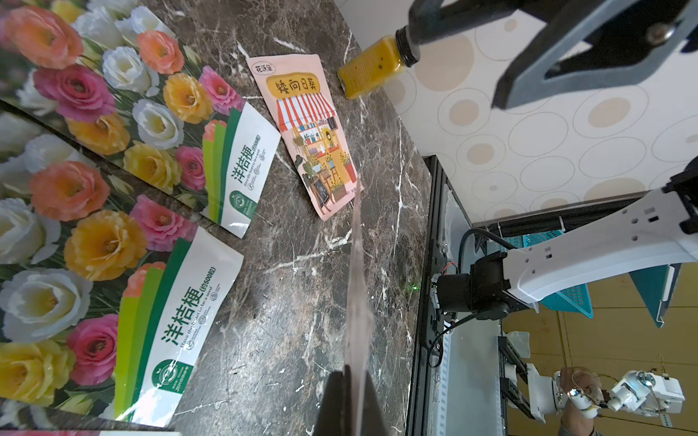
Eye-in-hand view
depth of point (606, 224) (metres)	0.325
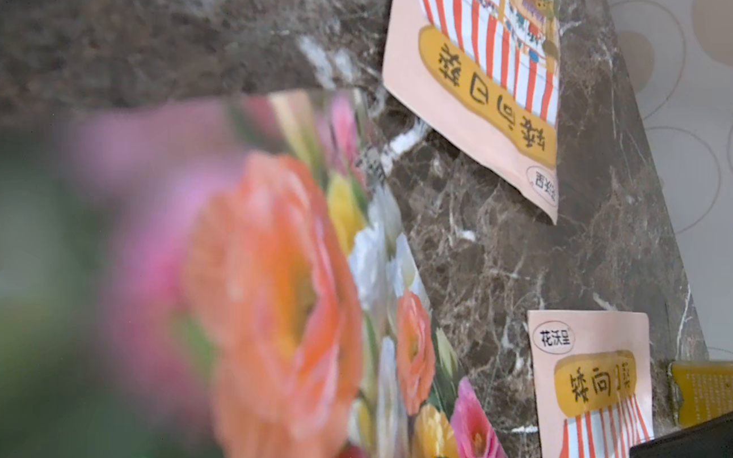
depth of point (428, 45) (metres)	0.147
